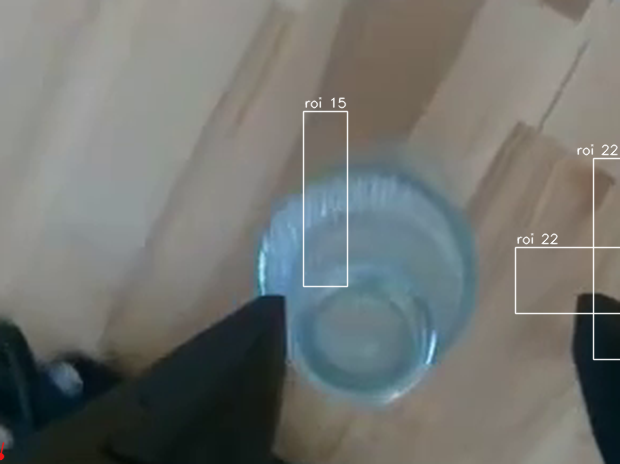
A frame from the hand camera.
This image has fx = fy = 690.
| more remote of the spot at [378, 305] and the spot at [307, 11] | the spot at [307, 11] |
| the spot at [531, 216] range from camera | 25.5 cm |
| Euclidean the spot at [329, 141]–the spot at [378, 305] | 12.9 cm |
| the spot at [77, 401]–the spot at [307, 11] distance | 16.4 cm |
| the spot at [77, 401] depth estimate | 26.1 cm |
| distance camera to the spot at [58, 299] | 28.3 cm |
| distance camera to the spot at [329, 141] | 25.9 cm |
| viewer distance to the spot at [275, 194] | 26.5 cm |
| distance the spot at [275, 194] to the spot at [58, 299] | 9.7 cm |
